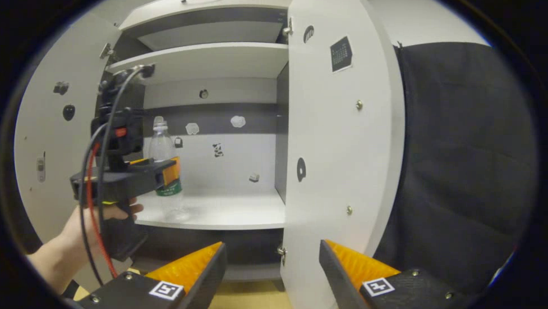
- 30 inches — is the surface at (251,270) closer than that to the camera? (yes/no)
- yes
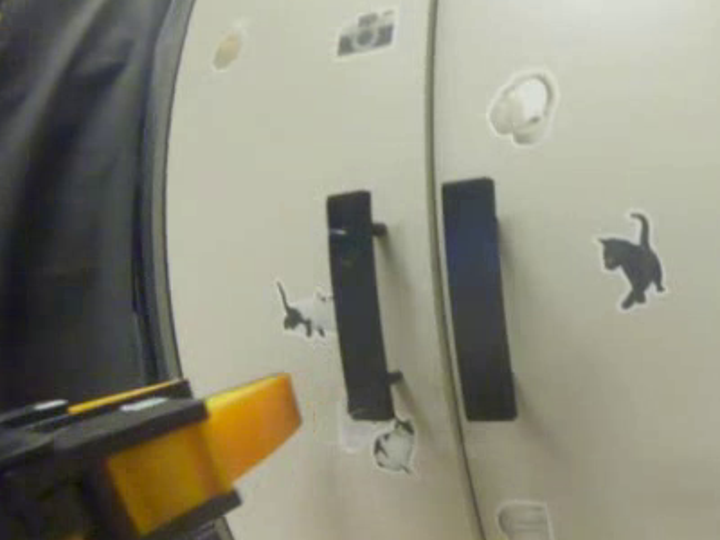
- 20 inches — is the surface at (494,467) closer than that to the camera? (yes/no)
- yes
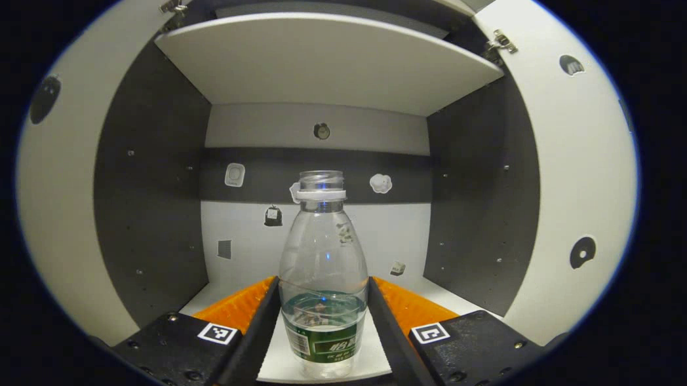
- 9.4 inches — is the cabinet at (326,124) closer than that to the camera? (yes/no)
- no
